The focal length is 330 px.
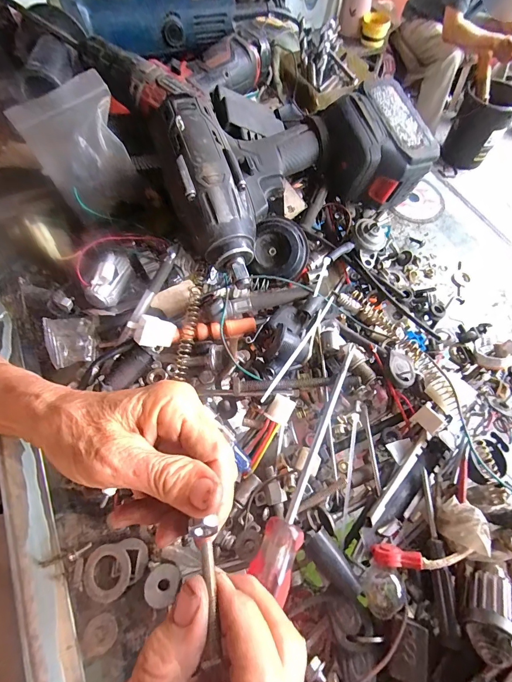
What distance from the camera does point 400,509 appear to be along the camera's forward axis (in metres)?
0.23

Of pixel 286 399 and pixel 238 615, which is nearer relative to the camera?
pixel 238 615

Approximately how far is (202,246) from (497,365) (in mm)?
277

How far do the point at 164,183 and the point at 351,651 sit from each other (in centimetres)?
40.6

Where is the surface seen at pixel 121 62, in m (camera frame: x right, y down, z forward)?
(-0.140, -0.290, 0.349)

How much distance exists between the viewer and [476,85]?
1939 millimetres

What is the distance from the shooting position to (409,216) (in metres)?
0.38

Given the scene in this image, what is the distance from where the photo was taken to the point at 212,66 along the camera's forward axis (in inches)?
15.05

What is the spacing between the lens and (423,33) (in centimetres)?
185.5

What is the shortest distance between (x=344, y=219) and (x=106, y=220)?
0.25 meters

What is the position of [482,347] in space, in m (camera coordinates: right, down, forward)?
(0.215, 0.007, 0.302)

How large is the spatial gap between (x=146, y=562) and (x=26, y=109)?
1.389ft

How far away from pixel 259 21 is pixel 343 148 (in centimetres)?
37.2

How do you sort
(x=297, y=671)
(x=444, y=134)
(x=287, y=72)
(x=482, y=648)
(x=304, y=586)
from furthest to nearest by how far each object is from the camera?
(x=444, y=134) > (x=287, y=72) > (x=304, y=586) > (x=482, y=648) > (x=297, y=671)

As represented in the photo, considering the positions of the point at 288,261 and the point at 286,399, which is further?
the point at 288,261

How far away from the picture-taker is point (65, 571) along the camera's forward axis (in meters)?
0.23

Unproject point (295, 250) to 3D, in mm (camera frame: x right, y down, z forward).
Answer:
(39, -88, 316)

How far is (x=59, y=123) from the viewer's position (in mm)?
330

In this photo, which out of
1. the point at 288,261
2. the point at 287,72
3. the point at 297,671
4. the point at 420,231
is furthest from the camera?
the point at 287,72

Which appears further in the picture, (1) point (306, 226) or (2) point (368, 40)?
(2) point (368, 40)

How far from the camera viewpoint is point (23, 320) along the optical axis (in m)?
0.31

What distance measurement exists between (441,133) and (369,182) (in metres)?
2.55

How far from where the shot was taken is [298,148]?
0.33 meters
